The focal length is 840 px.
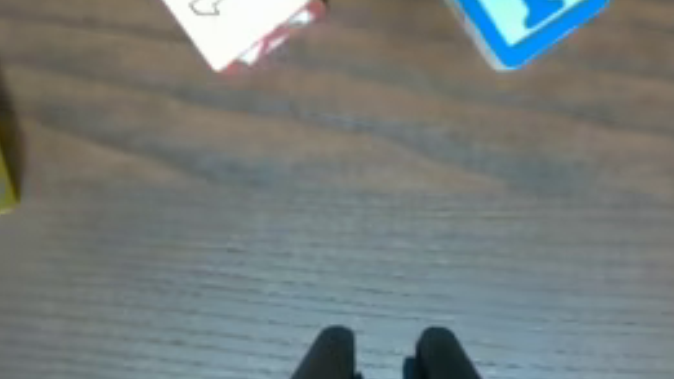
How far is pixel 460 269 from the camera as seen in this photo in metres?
0.232

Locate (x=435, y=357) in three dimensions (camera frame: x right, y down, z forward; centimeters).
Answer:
(1.0, 1.6, 8.6)

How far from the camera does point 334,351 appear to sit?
0.291 feet

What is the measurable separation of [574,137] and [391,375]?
0.082m

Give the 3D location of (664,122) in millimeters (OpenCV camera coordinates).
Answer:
(88, -18, 221)

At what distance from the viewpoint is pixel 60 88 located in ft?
0.773

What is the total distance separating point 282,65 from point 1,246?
0.094 m

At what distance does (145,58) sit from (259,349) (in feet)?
0.284

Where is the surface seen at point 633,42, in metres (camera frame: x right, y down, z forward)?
(0.080, -0.039, 0.219)

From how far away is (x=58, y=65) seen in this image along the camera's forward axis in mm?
235

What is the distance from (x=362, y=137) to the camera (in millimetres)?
229

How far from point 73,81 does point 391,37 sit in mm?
89

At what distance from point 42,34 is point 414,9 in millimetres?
104

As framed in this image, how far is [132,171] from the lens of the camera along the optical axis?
0.237 meters

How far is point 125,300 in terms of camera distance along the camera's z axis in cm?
24.2

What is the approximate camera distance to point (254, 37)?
19.8 cm

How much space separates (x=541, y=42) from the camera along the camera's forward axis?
192 millimetres

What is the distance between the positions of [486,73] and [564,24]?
36 mm
